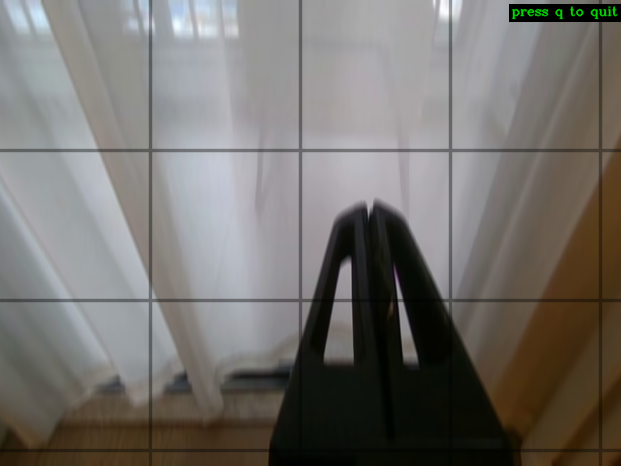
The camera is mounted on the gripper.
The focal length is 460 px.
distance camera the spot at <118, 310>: 0.951 meters
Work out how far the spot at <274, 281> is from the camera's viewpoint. 0.926 meters
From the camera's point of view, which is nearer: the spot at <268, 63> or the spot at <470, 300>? the spot at <268, 63>
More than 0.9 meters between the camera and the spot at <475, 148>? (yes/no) no
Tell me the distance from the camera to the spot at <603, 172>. 0.572 meters
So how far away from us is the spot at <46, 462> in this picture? 1.053 meters
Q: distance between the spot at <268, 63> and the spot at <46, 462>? 1.041 meters
